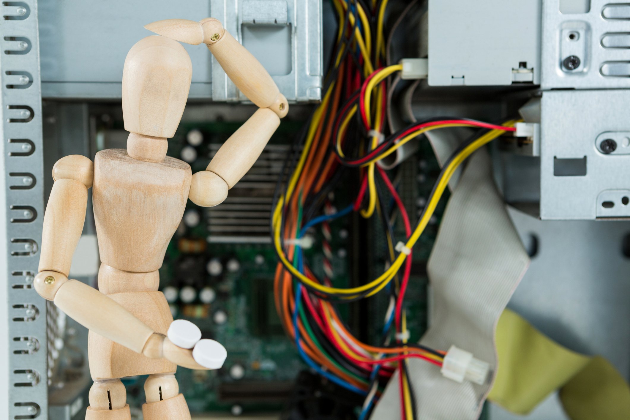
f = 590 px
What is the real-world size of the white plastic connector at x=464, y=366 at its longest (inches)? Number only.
0.9
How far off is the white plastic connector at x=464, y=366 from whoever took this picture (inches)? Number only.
12.1
